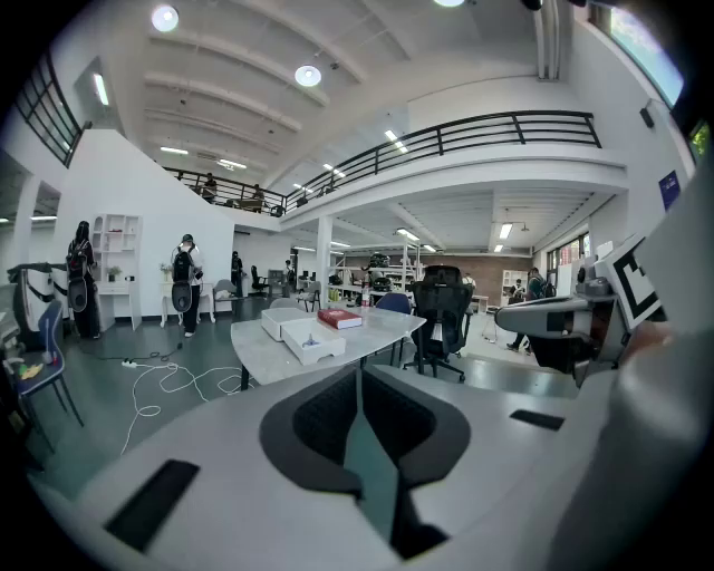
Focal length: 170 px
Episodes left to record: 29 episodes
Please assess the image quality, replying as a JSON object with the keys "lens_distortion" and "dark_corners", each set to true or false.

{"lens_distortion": true, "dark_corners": true}

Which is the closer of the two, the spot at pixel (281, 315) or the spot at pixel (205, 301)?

the spot at pixel (281, 315)

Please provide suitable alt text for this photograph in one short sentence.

Fisheye view from a gripper of a spacious workshop with tables, chairs and people.

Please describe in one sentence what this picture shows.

The picture shows a wide-angle view of a large indoor workspace with a white table holding trays and a red book, several chairs, people standing in the background, and a railed upper level.

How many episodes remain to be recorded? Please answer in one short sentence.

There are 29 episodes left to record.

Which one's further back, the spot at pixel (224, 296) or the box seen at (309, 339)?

the spot at pixel (224, 296)

